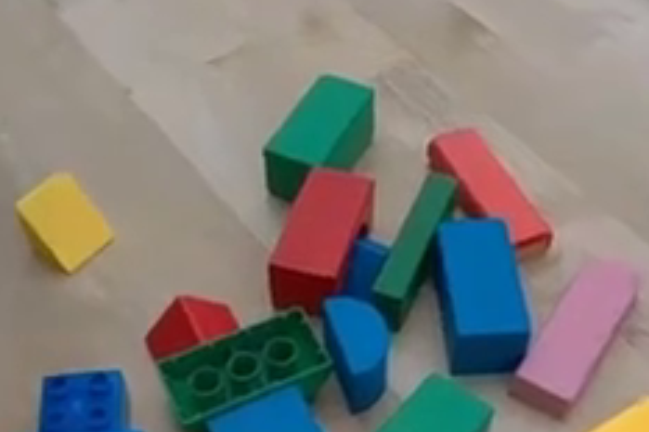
(1) Is the small red plastic block seen at (332, 204) positioned on the right or on the left of the green block seen at (438, 425), as seen in the image?
Solution: left
(2) can you tell me if the small red toy block seen at (199, 319) is down or up from the green block seen at (438, 425) in the picture?
Solution: up
(3) If the robot picked up the small red toy block seen at (199, 319), would it need to carry it left or right to reach the small red plastic block seen at (332, 204)?
Solution: right
(4) Is the small red plastic block seen at (332, 204) too big across to fit between gripper fingers set to 0.06 m? (Y/N)
Solution: N
